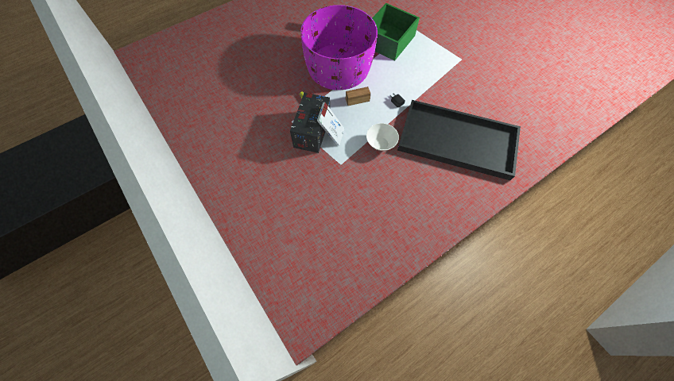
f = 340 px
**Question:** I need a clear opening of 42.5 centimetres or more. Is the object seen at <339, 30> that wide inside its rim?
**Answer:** No

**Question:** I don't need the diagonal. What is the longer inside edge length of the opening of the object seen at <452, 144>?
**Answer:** 31.4 centimetres

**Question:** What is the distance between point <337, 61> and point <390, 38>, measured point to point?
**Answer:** 24.3 centimetres

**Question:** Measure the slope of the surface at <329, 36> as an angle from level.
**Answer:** 81 degrees

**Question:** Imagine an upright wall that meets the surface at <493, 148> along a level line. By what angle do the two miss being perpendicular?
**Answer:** 0 degrees

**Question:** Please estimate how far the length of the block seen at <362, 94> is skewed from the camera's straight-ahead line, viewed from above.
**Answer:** 75 degrees

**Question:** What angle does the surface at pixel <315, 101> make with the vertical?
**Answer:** 90 degrees

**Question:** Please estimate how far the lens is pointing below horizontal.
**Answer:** 65 degrees

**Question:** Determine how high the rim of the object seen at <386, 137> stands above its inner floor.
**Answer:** 3.7 centimetres

